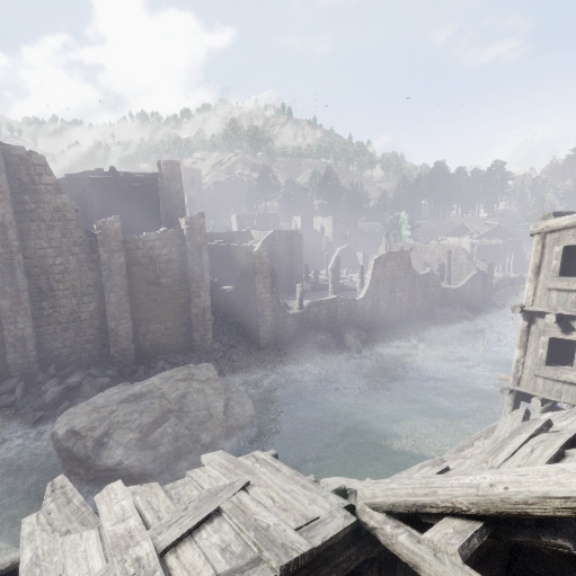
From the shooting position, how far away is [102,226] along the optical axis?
2008cm

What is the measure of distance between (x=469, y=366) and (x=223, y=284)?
29451 millimetres

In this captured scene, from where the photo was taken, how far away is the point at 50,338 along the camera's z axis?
19.8 metres

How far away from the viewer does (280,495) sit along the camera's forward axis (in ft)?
17.8

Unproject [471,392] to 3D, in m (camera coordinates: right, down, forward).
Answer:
(11.44, 6.61, 22.83)

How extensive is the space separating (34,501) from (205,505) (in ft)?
39.2

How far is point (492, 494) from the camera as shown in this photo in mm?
3581

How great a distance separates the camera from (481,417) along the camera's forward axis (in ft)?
64.9

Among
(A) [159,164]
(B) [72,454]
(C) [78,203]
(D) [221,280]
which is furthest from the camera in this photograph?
(D) [221,280]

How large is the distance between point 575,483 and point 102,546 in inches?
216

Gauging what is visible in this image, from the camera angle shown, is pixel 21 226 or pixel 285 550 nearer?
pixel 285 550

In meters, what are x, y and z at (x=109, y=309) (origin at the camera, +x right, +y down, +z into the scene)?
(-10.52, 1.30, 20.79)

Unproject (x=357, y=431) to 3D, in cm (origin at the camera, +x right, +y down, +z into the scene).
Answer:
(352, 732, 1827)

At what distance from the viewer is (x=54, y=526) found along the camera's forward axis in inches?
199

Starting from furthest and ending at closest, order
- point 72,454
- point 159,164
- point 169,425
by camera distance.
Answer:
point 159,164 > point 169,425 > point 72,454

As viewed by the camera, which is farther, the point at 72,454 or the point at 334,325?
the point at 334,325

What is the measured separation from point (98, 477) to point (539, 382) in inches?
611

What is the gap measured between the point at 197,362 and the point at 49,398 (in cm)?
842

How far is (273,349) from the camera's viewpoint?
27.1 meters

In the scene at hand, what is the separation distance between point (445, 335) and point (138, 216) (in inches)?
1144

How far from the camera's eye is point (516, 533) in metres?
3.66

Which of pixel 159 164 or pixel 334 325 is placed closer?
pixel 159 164

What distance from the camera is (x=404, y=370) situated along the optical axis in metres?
25.2
